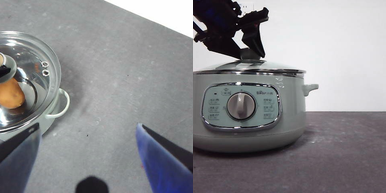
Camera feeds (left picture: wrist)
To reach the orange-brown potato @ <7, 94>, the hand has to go left.
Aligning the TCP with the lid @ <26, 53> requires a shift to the left.
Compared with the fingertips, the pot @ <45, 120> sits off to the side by 9.3 centimeters left.
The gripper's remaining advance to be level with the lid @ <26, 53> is 33.7 centimeters.
